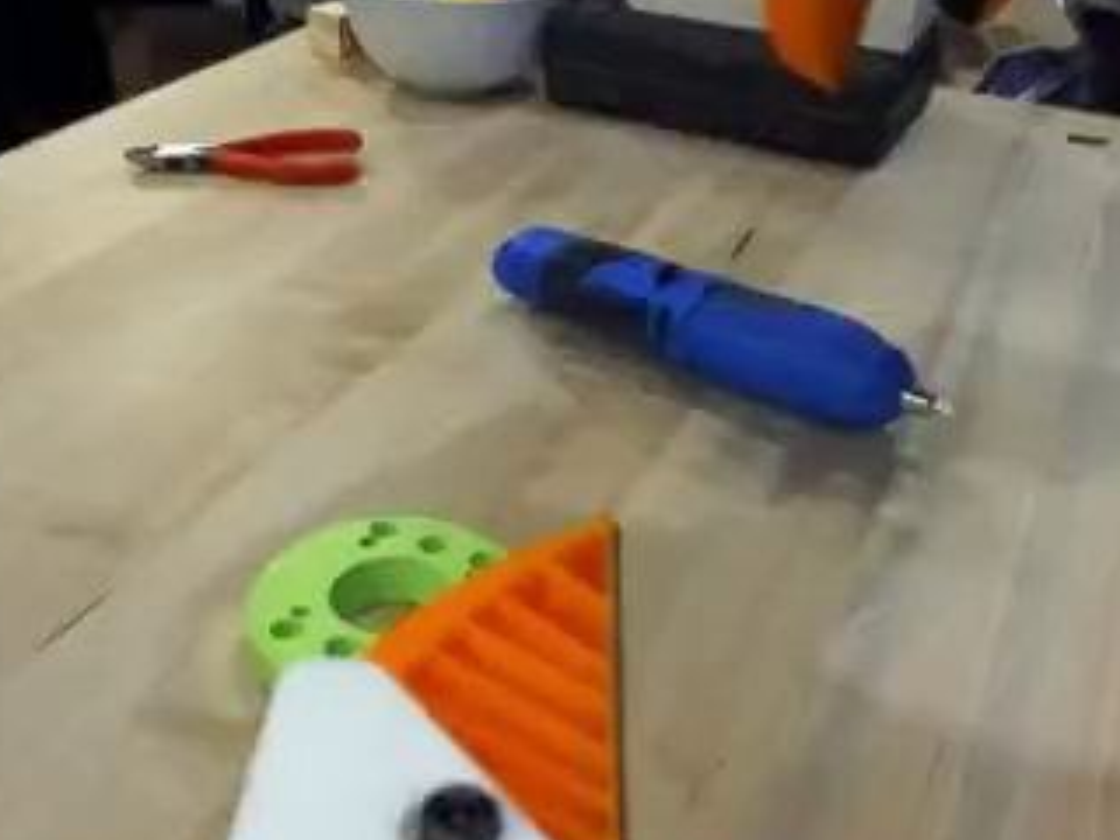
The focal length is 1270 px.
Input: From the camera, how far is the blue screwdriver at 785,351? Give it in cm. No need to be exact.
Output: Roughly 52 centimeters
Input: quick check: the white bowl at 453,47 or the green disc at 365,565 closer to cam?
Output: The green disc
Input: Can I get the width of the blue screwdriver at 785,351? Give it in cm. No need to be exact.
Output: Roughly 4 centimeters
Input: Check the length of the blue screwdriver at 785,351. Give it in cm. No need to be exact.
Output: Roughly 22 centimeters
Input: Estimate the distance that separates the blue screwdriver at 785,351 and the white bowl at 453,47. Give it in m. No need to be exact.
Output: Roughly 0.41 meters
